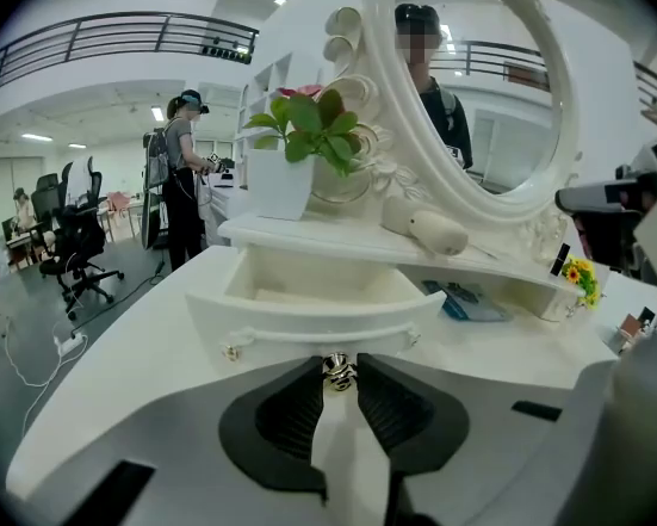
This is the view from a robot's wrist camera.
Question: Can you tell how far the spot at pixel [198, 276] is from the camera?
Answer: 23.5 centimeters.

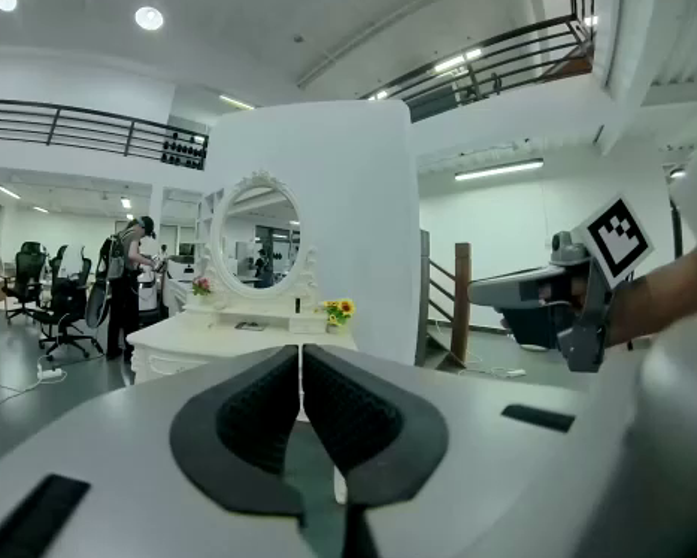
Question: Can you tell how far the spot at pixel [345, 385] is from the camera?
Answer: 8.4 centimeters.

